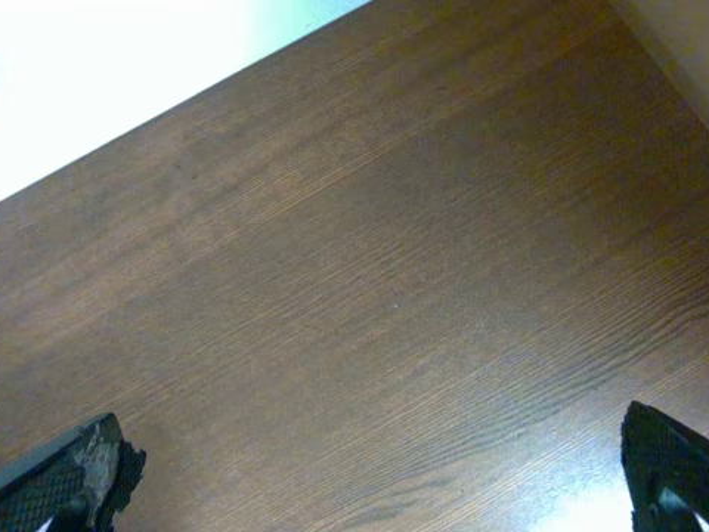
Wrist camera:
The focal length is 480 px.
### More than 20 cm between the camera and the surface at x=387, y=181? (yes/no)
Yes.

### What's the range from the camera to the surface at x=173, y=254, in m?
0.436 m.

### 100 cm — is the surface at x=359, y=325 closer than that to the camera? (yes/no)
Yes.

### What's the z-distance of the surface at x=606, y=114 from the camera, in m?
It's 0.454 m away.

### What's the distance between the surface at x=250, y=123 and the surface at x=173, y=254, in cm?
Roughly 14.4 cm in a straight line.

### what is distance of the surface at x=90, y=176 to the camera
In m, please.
About 0.452 m.

